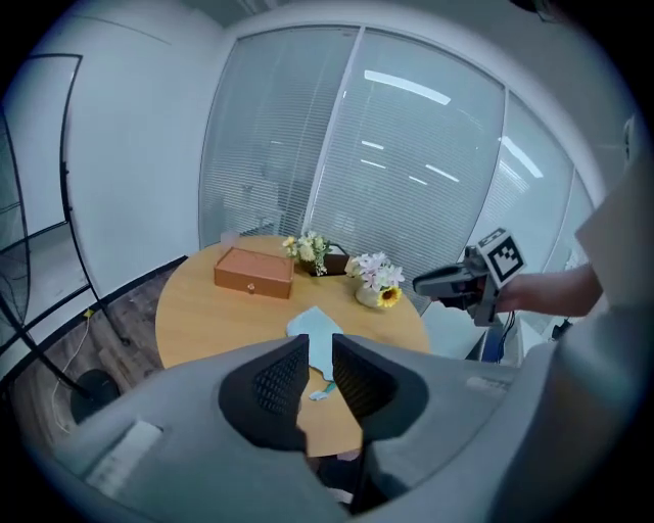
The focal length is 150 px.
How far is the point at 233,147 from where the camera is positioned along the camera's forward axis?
944 millimetres

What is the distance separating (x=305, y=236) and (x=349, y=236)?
55.6 centimetres

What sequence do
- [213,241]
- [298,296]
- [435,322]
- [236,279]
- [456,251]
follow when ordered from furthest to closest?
[213,241] > [435,322] > [456,251] > [298,296] > [236,279]

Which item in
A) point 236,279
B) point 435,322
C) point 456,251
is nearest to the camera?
point 236,279

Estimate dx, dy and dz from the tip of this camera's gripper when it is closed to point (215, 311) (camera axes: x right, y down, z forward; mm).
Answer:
(-317, 91, 258)

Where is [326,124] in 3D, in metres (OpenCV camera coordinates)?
(0.009, -0.857, 0.785)

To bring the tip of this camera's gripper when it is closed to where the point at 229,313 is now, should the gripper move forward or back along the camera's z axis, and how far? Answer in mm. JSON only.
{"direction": "forward", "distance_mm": 271}

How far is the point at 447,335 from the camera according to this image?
104.8 centimetres

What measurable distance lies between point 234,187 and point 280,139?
1.736 feet

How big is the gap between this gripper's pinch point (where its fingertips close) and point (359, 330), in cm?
40.5

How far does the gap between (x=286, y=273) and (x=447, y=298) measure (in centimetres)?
45.0

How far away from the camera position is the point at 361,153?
0.822 meters

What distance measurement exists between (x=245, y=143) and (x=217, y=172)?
1.213 feet

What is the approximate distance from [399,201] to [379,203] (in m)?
0.125

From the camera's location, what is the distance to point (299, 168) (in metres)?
0.933

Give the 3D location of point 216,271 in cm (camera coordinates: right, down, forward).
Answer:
(-34.1, 3.5, 42.3)

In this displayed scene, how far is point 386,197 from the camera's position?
0.894 metres

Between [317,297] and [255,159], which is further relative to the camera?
[255,159]

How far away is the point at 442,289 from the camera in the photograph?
223 mm

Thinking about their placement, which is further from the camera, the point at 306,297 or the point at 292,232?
the point at 292,232

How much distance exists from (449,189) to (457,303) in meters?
0.932

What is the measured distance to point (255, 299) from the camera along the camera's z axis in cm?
45.6

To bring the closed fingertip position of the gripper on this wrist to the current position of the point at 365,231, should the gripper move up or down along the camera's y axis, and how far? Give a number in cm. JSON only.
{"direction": "up", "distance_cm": 24.6}

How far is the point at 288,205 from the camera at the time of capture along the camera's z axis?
41.39 inches

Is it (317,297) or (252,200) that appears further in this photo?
(252,200)

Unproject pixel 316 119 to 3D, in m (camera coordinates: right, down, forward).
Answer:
(-0.057, -0.905, 0.782)

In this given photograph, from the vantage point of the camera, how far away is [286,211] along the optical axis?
1.072 meters
